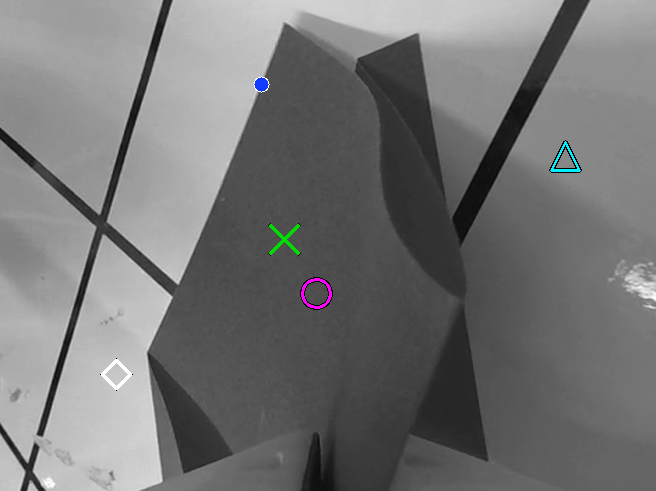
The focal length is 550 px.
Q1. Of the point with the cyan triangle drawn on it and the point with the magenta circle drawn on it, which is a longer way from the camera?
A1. The point with the magenta circle drawn on it

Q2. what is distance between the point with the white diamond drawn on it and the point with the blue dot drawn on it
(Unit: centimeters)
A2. Approx. 9.7cm

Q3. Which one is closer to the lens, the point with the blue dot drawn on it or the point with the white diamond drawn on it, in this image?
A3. The point with the blue dot drawn on it

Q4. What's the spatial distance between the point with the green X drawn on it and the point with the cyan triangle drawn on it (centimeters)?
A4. Approx. 6.0cm

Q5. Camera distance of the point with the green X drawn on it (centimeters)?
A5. Approx. 12.2cm

